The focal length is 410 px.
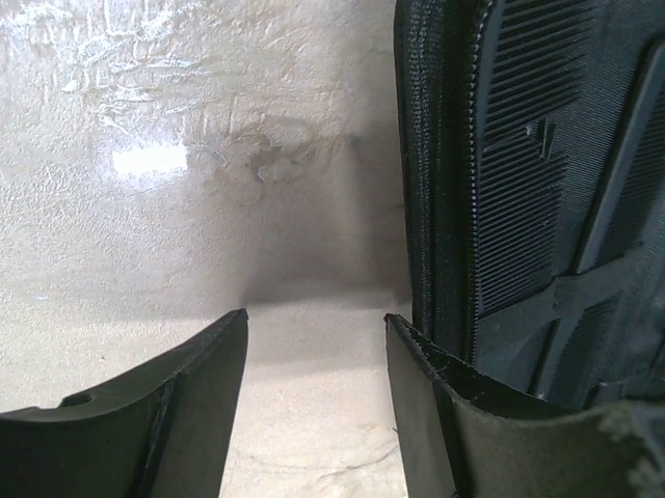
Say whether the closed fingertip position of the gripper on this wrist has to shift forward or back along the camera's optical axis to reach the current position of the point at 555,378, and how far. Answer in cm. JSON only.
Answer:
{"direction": "forward", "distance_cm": 3.4}

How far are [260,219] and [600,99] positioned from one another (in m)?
0.107

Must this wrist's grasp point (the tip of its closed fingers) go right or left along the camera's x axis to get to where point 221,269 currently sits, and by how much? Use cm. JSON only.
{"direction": "left", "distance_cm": 3.3}

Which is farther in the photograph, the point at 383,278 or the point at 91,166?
the point at 383,278

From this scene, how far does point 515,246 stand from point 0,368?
0.198 metres

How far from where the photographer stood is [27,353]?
15.4cm

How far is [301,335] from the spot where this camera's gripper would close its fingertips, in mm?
19

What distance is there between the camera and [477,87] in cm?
10.2

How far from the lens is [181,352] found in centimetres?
10.0

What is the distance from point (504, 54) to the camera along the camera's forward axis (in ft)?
0.324

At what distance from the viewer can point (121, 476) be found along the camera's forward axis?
6.1 cm

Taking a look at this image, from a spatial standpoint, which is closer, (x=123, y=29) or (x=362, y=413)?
(x=123, y=29)

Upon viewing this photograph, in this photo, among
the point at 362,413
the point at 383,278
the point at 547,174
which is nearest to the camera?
the point at 547,174

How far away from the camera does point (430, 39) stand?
100 millimetres

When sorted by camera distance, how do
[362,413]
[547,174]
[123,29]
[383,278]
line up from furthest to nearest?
1. [362,413]
2. [383,278]
3. [547,174]
4. [123,29]

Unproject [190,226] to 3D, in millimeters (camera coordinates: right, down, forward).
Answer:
(-48, -8, 130)

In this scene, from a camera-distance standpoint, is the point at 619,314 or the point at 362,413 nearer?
the point at 619,314

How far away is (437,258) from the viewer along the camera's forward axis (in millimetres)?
131

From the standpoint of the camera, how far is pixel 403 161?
0.120 m

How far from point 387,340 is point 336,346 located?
24 mm

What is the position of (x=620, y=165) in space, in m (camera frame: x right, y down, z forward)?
(0.090, -0.028, 0.128)

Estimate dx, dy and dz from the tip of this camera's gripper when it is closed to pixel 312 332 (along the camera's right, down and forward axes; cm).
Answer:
(-0.3, 0.8, 1.5)

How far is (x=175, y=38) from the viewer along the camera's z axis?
10.0 centimetres

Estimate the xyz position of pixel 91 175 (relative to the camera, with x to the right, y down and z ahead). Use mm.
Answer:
(-72, -22, 117)

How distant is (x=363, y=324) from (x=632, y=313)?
11.6 centimetres

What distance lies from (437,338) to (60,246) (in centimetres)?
13.2

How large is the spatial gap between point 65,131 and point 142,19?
3.8cm
